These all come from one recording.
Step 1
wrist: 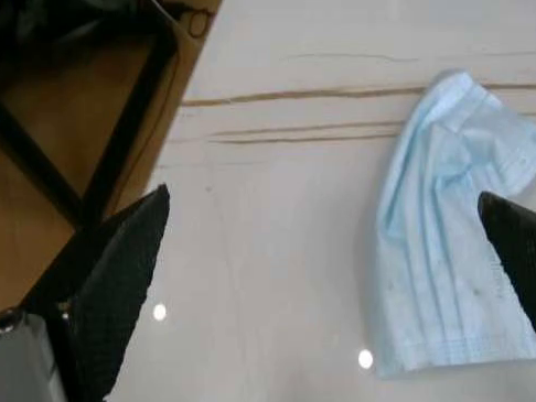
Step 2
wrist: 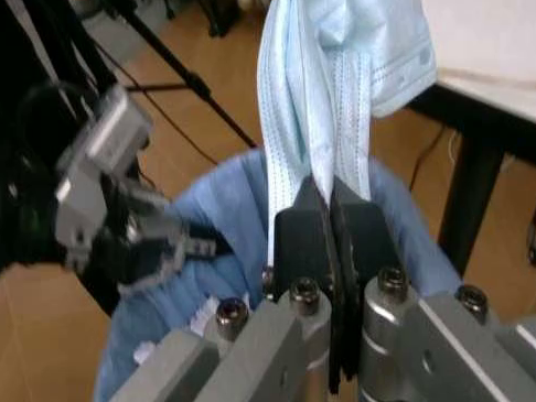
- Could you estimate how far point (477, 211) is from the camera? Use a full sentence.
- The z-distance from the camera to point (477, 211) is 40.9cm.
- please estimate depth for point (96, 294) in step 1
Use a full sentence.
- Point (96, 294) in step 1 is at a depth of 8.0cm.
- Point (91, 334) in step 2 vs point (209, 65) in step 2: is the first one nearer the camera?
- yep
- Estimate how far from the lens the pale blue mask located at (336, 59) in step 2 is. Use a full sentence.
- The pale blue mask located at (336, 59) in step 2 is at a depth of 14.3cm.
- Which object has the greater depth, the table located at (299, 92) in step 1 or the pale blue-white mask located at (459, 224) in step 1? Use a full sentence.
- In terms of distance to the camera, between the table located at (299, 92) in step 1 and the pale blue-white mask located at (459, 224) in step 1 the larger belongs to the table.
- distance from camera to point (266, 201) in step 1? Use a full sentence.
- The distance between the lens and point (266, 201) in step 1 is 22.9cm.
